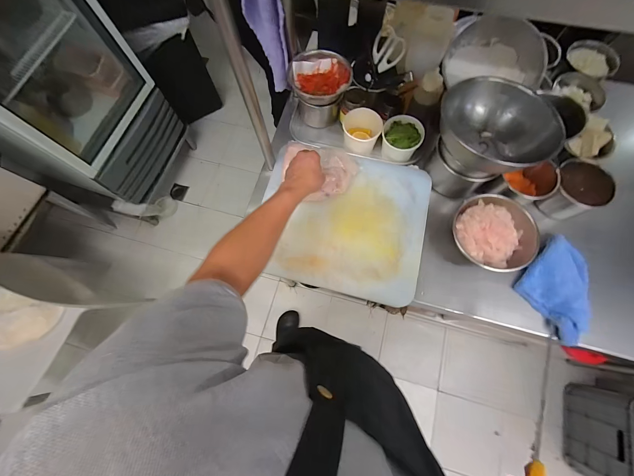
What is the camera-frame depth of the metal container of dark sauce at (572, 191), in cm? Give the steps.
Edges: (595, 164), (557, 220)
Real size parallel to the image plane ≈ 15.6 cm
Size in pixels = √((595 − 557)² + (220 − 164)²) = 68 px
Focal length ≈ 270 px
Distance from the camera = focal length × real size ÷ size in pixels = 270 × 15.6 ÷ 68 = 61.9 cm
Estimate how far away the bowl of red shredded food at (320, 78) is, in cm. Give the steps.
Edges: (288, 78), (352, 78)
Real size parallel to the image plane ≈ 15.3 cm
Size in pixels = 352 − 288 = 64 px
Distance from the camera = focal length × real size ÷ size in pixels = 270 × 15.3 ÷ 64 = 64.5 cm
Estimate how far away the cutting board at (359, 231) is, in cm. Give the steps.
Edges: (283, 231), (420, 267)
Real size parallel to the image plane ≈ 33.6 cm
Size in pixels = √((420 − 283)² + (267 − 231)²) = 142 px
Distance from the camera = focal length × real size ÷ size in pixels = 270 × 33.6 ÷ 142 = 63.9 cm
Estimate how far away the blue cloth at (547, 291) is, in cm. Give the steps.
Edges: (531, 263), (588, 328)
Real size parallel to the image plane ≈ 18.5 cm
Size in pixels = √((588 − 531)² + (328 − 263)²) = 86 px
Distance from the camera = focal length × real size ÷ size in pixels = 270 × 18.5 ÷ 86 = 58.1 cm
